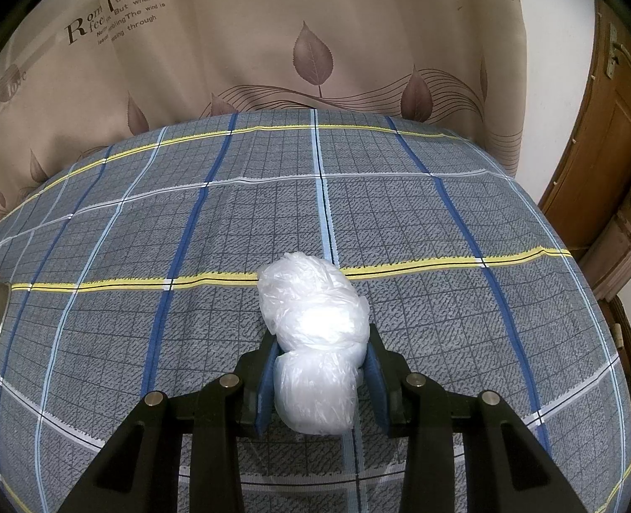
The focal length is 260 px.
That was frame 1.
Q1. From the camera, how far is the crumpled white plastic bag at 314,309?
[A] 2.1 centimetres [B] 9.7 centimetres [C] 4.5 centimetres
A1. [B] 9.7 centimetres

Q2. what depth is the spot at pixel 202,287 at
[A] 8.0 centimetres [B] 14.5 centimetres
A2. [B] 14.5 centimetres

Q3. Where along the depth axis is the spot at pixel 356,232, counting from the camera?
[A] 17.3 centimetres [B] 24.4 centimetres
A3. [A] 17.3 centimetres

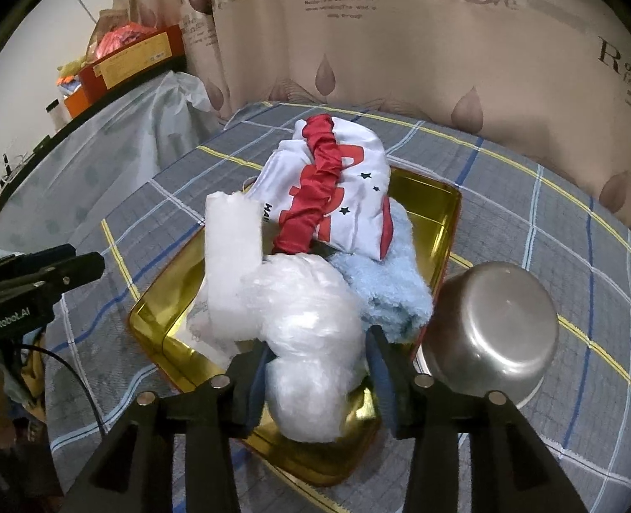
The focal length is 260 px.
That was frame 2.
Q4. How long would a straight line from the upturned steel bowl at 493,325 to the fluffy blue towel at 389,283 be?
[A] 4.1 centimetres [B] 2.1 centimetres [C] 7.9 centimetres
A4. [C] 7.9 centimetres

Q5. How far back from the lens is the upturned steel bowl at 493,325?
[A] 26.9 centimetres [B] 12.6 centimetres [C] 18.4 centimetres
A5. [B] 12.6 centimetres

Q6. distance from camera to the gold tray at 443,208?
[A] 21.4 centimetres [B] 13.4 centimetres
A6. [A] 21.4 centimetres

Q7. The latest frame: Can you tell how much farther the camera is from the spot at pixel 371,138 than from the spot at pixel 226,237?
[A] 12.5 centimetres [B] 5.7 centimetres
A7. [B] 5.7 centimetres

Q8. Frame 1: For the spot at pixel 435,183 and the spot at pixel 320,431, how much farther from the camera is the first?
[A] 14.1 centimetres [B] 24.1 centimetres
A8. [A] 14.1 centimetres

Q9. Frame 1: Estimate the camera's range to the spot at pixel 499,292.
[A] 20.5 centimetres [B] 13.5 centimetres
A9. [B] 13.5 centimetres

